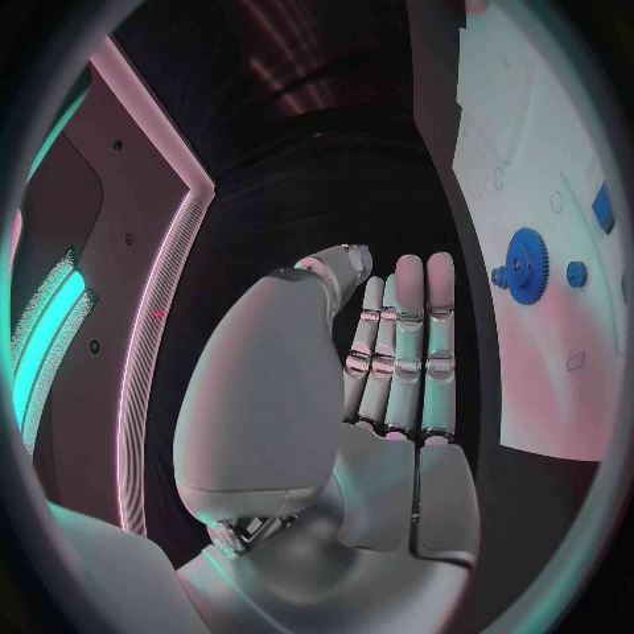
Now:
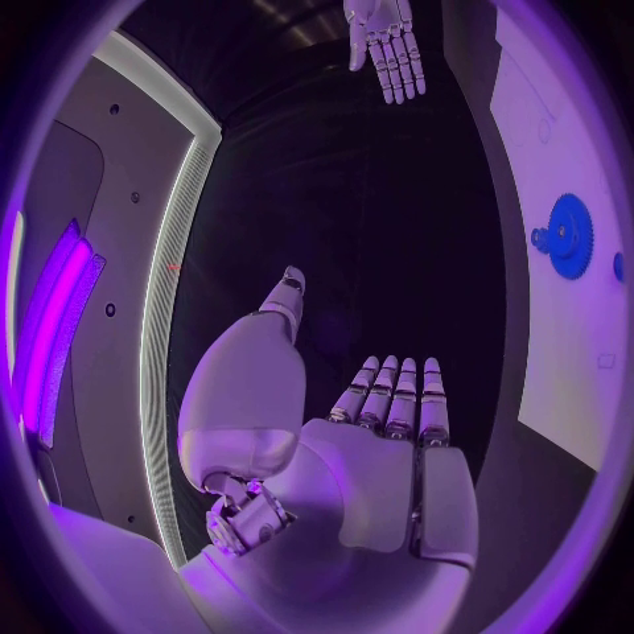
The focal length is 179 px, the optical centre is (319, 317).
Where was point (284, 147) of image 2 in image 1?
[272, 210]
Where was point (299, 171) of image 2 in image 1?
[284, 233]
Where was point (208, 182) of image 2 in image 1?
[199, 236]
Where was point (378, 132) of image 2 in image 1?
[357, 197]
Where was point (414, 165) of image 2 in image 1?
[390, 225]
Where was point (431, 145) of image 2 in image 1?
[405, 205]
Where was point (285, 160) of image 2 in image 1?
[273, 222]
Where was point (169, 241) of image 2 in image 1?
[158, 288]
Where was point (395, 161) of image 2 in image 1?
[373, 223]
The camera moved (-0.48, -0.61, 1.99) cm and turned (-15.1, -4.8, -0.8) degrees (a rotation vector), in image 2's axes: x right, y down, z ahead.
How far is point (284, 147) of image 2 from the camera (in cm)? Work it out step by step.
In image 1: (272, 210)
Lens distortion: too large to triangulate
Estimated depth ≈ 77.7 cm
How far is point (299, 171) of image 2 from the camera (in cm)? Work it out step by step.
In image 1: (284, 233)
Lens distortion: too large to triangulate
Estimated depth ≈ 72.3 cm
